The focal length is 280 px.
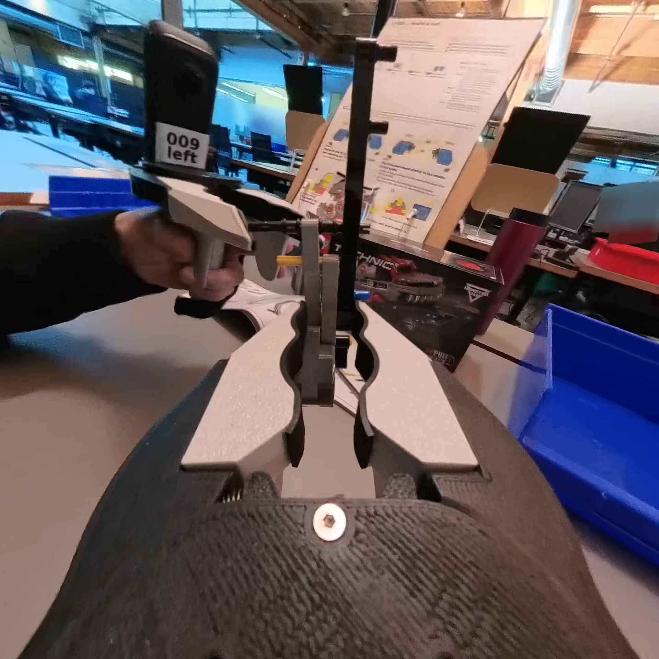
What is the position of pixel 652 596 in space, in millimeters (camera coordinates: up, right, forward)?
(-199, 241, 206)

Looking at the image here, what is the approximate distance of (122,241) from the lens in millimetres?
236

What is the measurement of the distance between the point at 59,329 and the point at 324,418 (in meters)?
0.315

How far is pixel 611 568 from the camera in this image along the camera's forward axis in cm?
21.6

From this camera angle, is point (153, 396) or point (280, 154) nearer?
point (153, 396)

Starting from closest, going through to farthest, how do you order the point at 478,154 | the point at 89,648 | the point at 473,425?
the point at 89,648 < the point at 473,425 < the point at 478,154

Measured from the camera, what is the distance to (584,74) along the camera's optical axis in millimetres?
4724

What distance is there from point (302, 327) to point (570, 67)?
24.952 feet

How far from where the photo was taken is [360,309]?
12.3cm

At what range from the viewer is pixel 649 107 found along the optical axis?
456.9 centimetres

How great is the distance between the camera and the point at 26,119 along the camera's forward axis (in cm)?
376.9

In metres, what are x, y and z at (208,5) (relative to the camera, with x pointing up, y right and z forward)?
(5.824, -2.170, 4.972)

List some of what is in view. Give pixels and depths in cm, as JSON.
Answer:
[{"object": "maroon bottle", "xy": [517, 256], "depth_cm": 45.0}, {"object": "dark lego box", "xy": [428, 292], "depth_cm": 36.5}, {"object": "axle", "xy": [281, 224], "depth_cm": 13.6}, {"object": "leaning instruction board", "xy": [428, 125], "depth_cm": 47.6}, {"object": "black beam", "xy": [356, 178], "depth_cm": 11.8}, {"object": "grey beams", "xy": [313, 356], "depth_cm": 13.9}]

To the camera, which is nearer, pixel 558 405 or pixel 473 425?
pixel 473 425

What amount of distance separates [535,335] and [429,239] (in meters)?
0.222

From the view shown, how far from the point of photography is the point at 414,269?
1.185 feet

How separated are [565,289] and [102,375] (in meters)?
2.065

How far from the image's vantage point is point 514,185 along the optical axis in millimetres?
1368
